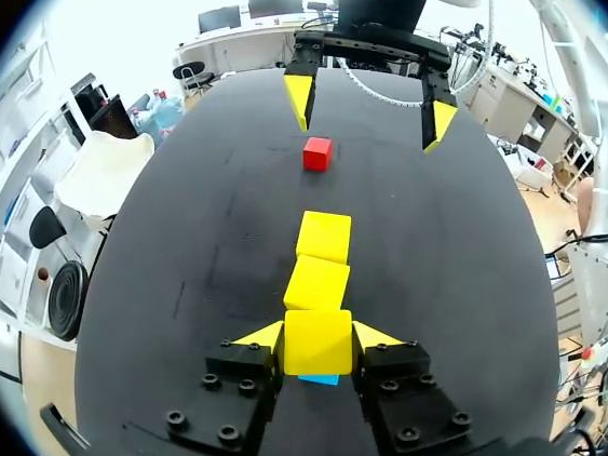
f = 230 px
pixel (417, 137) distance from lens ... 13 inches
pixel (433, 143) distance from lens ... 5 inches
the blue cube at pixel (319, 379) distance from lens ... 6 inches
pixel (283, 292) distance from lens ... 8 inches
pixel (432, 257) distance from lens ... 9 inches
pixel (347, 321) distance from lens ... 4 inches
